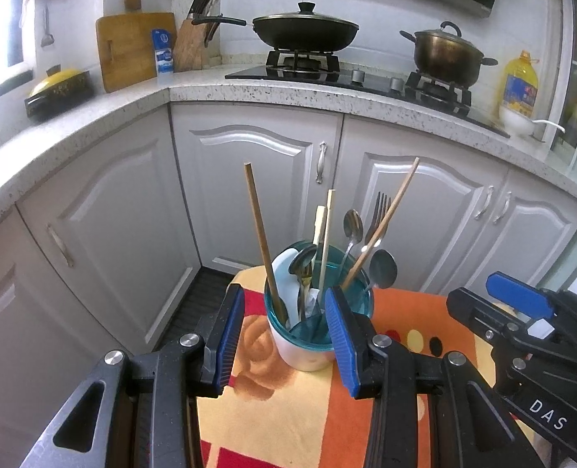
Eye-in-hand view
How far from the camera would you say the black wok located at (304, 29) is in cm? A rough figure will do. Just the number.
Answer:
52
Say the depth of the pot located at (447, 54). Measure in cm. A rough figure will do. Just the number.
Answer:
49
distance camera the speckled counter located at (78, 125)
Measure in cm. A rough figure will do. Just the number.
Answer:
33
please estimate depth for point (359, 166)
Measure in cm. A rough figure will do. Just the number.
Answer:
58
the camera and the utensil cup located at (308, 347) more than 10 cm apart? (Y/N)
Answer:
Y
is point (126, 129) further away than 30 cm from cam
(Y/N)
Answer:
Y
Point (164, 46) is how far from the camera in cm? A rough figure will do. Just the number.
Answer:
67
